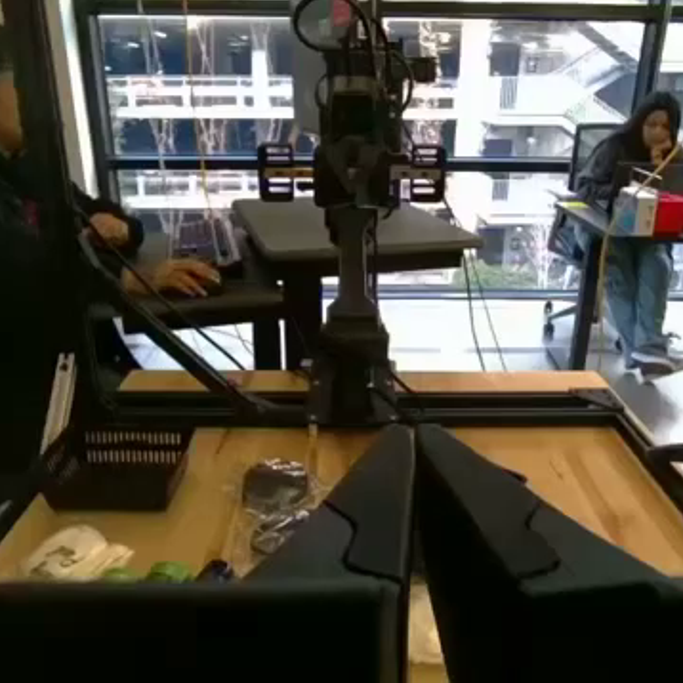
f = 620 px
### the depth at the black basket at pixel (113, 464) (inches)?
29.0 in

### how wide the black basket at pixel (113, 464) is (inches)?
6.1 in

